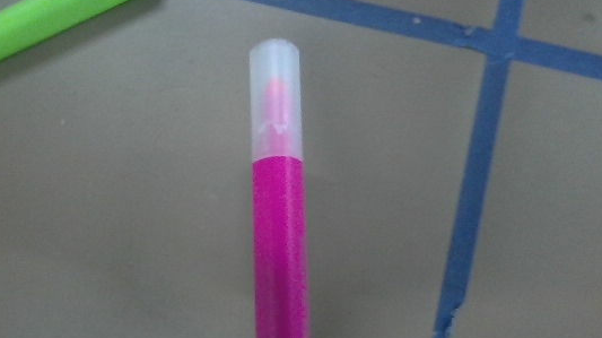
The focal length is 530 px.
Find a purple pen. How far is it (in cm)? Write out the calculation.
Position in the image: (279, 191)
Endpoints: (255, 274), (306, 272)
Apparent size = √((306 - 255)² + (274 - 272)²) = 51 px
True size ≈ 1.5 cm
Depth = focal length × true size / apparent size = 530 × 1.5 / 51 = 15.6 cm
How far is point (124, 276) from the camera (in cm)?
19.9
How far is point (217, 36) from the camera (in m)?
0.207
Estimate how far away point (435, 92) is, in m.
0.207
